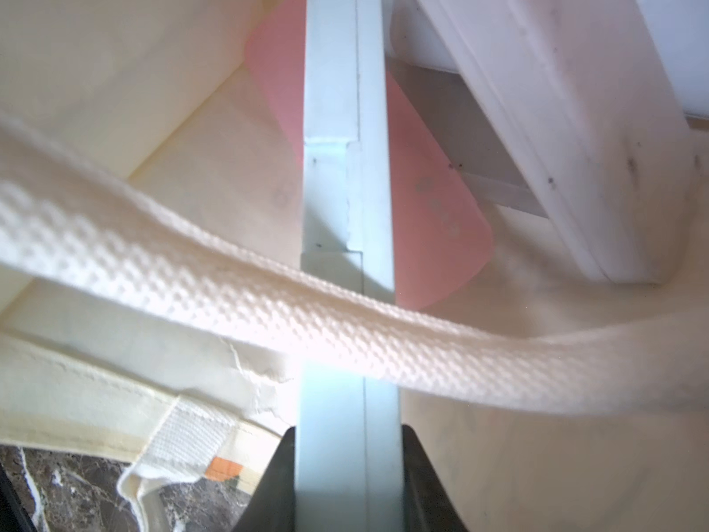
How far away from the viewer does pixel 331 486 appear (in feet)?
0.215

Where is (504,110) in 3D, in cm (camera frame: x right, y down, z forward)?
(5.0, -4.8, 10.3)

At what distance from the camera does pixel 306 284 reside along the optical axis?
6.9cm

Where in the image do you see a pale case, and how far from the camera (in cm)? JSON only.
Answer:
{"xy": [345, 184], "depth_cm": 8.2}

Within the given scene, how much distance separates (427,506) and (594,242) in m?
0.112

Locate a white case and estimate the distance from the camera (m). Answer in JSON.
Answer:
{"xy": [568, 151], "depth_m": 0.105}

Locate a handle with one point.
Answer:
[245, 286]

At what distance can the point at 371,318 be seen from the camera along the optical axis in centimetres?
6.9

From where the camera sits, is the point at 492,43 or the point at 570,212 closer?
the point at 492,43

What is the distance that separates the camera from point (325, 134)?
0.280 feet

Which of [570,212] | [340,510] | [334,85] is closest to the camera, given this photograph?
[340,510]

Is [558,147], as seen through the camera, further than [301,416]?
Yes

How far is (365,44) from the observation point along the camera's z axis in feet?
0.300

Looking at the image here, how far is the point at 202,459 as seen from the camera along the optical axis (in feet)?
0.660

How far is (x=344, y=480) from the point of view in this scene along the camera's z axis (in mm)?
66

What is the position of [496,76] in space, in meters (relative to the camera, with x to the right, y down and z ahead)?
(0.045, -0.056, 0.098)

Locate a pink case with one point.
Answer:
[435,217]

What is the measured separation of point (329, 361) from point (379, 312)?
0.016m

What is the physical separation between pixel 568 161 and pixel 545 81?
0.027 m

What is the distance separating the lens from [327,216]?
7.9 centimetres

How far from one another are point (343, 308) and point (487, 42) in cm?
8.9
